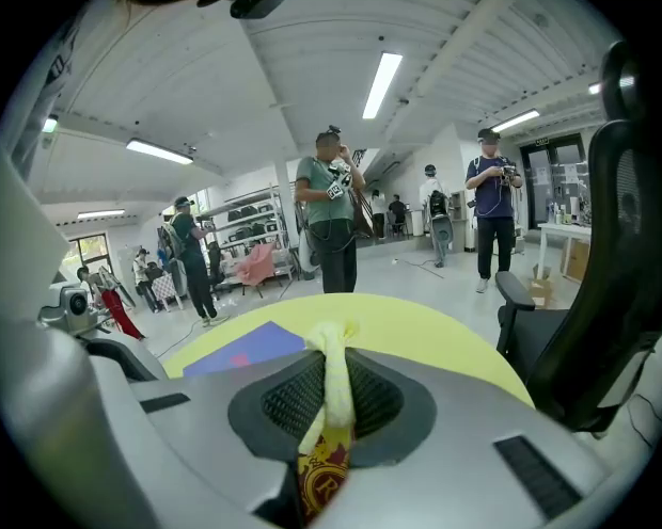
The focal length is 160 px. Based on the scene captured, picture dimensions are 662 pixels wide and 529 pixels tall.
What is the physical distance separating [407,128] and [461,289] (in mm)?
3498

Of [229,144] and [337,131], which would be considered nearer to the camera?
[337,131]

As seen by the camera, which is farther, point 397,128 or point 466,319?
point 397,128

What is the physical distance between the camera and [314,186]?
1173 millimetres

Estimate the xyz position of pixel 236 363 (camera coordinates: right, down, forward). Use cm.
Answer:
(-16.4, 16.9, 22.9)

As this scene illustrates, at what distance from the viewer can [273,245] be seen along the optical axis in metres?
3.099

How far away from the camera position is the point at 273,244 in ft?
10.066

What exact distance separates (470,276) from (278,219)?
3532mm

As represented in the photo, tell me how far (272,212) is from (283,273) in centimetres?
131.5

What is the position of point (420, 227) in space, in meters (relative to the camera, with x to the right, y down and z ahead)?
(2.574, -1.080, 4.232)

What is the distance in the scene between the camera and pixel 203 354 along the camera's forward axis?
10.04 inches

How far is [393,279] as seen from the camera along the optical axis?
2.413 metres

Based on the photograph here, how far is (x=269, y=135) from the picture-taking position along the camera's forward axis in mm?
2499

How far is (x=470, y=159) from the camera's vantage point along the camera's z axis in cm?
234.9

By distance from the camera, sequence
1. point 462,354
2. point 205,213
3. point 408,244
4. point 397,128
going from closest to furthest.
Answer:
point 462,354 → point 397,128 → point 205,213 → point 408,244

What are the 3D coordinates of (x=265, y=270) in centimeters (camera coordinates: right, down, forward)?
(-119.6, 10.5, 281.4)

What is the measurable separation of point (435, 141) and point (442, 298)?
3.839 m

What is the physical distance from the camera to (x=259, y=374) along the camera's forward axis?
0.060 meters

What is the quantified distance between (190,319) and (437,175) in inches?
236.71

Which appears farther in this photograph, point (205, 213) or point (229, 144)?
point (205, 213)

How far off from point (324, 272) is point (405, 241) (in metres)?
3.350

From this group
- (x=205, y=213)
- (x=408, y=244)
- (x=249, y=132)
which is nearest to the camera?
(x=249, y=132)

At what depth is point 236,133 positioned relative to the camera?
2.160 meters
